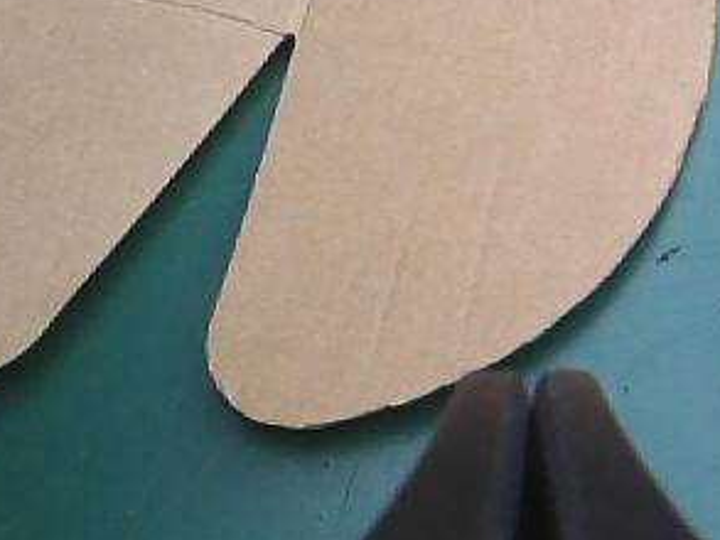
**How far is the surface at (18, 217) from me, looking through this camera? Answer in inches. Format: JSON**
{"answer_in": 10.7}

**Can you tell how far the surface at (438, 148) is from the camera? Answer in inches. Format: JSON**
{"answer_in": 10.5}

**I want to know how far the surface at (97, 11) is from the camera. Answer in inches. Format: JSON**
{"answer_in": 11.1}

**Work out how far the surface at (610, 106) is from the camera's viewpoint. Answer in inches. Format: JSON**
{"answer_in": 10.4}

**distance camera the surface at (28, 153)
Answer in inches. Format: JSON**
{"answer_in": 11.0}

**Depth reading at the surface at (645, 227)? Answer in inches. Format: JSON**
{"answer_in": 9.9}

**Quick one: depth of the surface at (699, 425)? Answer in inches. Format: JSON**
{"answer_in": 9.5}

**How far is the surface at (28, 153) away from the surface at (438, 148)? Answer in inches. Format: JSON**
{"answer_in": 3.5}

